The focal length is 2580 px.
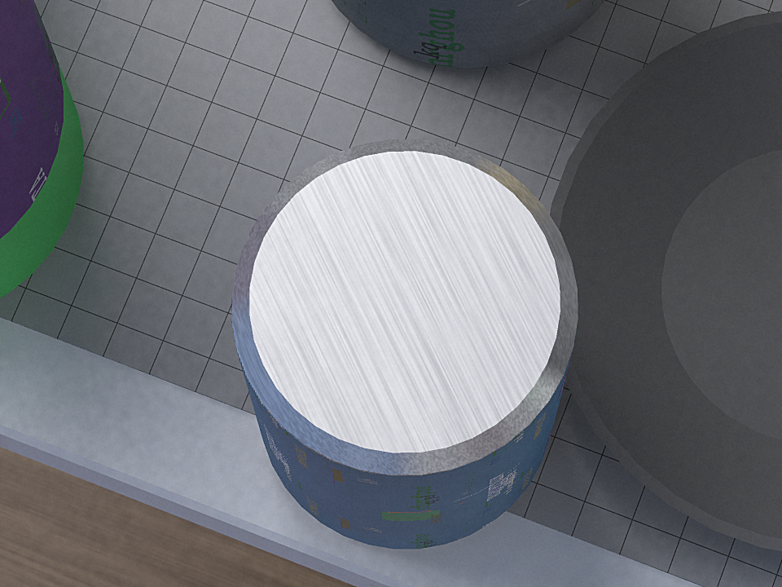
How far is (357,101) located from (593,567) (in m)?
0.14

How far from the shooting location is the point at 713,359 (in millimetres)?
652

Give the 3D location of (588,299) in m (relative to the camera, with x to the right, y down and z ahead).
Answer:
(0.049, 0.002, 0.643)

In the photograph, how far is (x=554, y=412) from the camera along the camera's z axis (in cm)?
58.3

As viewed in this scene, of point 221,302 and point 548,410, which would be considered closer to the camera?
point 548,410

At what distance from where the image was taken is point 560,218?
2.107 ft

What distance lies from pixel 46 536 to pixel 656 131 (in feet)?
2.93

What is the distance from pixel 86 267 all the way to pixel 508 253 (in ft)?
0.51

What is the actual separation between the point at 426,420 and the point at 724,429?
0.13m

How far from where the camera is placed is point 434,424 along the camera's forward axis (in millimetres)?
540

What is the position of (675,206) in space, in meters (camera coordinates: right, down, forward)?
(0.073, -0.022, 0.660)

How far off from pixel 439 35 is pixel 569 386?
94 millimetres

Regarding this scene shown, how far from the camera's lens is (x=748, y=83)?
0.66 meters

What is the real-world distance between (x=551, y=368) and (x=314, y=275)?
0.177ft

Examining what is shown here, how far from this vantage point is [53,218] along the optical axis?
65.1cm

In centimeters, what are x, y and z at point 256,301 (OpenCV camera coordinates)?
(-2.9, 0.2, 54.7)

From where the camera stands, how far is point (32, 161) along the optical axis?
60.9 centimetres

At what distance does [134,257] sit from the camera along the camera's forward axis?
664 millimetres

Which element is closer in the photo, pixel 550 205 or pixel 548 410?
pixel 548 410

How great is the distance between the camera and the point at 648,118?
0.65m
